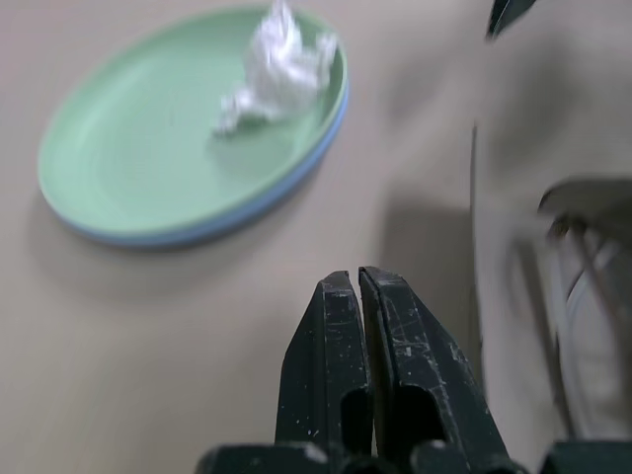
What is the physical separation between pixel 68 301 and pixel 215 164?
10.8cm

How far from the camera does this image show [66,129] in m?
0.248

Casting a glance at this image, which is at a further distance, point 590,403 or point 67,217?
point 67,217

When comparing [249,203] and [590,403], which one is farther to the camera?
[249,203]

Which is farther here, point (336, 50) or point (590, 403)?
point (336, 50)

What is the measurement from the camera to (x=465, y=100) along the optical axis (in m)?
0.213

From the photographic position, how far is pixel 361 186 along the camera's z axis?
0.199m

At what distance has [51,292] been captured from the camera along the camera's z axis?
8.19 inches

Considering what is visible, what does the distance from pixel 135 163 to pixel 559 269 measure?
0.232 metres

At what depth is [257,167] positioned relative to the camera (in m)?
0.216

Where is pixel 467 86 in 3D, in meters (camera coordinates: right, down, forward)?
(0.085, -0.087, 0.218)

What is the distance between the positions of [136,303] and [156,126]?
0.409 feet

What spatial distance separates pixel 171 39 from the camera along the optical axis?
27.6 cm

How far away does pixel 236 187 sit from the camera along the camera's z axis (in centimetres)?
21.3

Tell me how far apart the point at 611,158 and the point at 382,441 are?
0.176 m

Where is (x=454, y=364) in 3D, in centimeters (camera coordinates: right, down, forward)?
(2.3, 2.1, 6.4)

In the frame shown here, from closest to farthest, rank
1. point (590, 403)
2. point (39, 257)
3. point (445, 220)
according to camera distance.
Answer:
point (590, 403) → point (445, 220) → point (39, 257)

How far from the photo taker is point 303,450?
0.170 ft

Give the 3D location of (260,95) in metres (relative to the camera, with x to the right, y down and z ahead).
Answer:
(-0.031, -0.080, 0.214)

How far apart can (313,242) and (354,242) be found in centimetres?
2.0

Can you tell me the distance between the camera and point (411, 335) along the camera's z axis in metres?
0.070

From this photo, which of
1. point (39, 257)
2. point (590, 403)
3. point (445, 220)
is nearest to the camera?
point (590, 403)

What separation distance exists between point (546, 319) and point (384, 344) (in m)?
0.094
